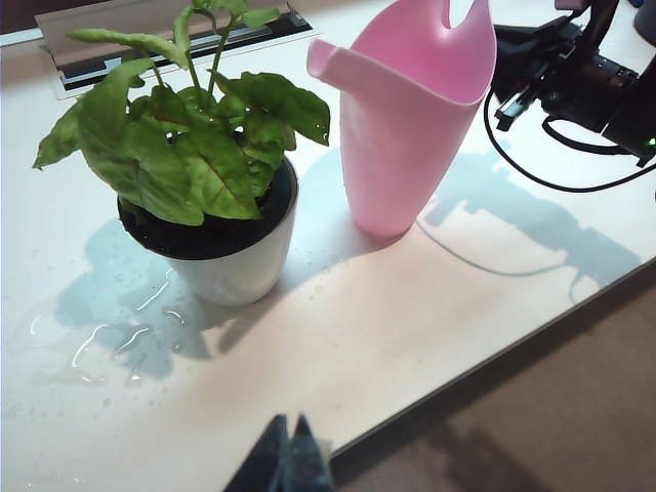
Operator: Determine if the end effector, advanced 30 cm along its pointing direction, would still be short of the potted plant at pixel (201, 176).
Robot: nope
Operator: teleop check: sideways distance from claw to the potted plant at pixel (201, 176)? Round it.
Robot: Approximately 7 cm to the left.
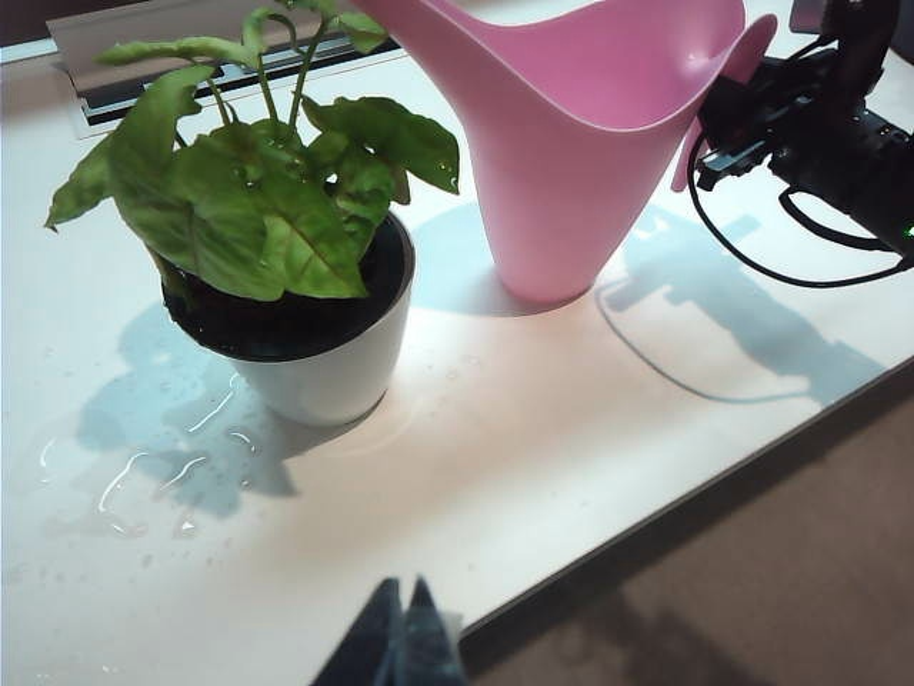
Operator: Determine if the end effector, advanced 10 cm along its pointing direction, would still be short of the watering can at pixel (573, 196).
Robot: yep
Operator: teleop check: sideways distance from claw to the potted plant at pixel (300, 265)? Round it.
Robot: Approximately 6 cm to the left.
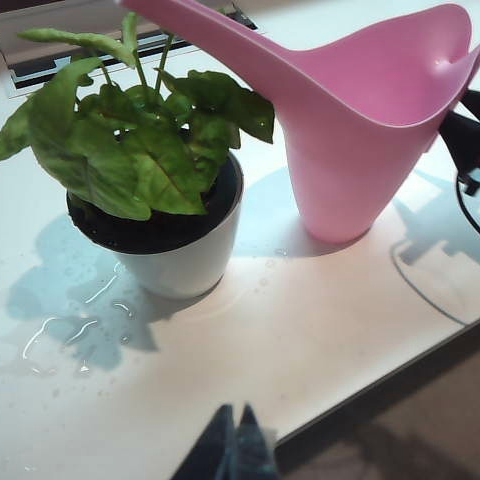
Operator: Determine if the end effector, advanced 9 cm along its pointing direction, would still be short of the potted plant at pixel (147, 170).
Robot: yep
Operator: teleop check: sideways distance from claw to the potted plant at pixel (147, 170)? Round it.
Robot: Approximately 7 cm to the left.
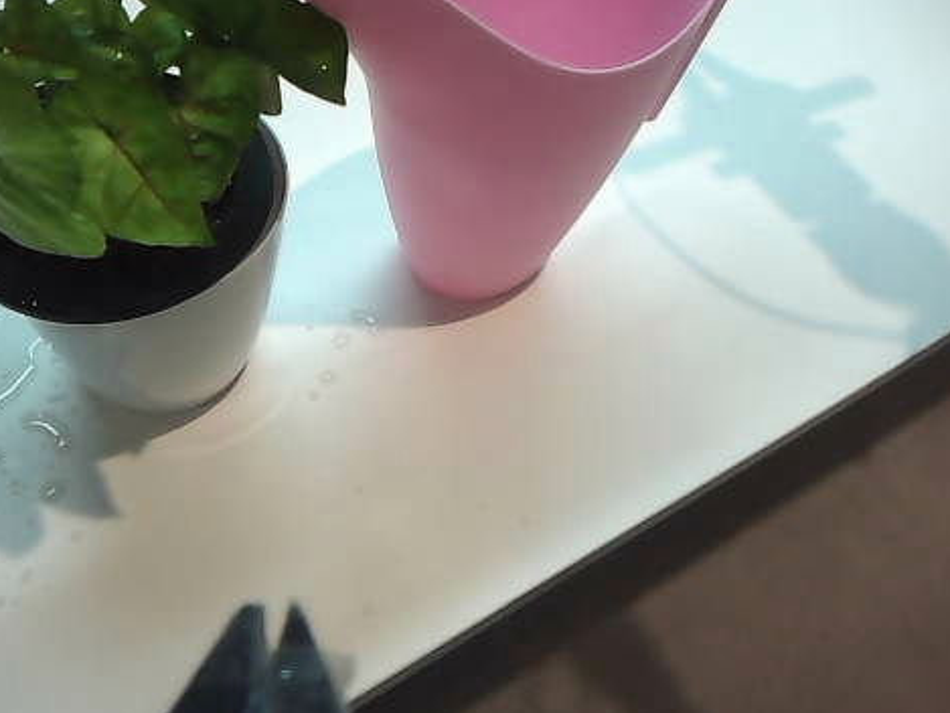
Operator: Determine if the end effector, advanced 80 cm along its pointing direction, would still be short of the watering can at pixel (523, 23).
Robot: nope
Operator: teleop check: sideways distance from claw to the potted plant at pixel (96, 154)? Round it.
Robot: Approximately 7 cm to the left.
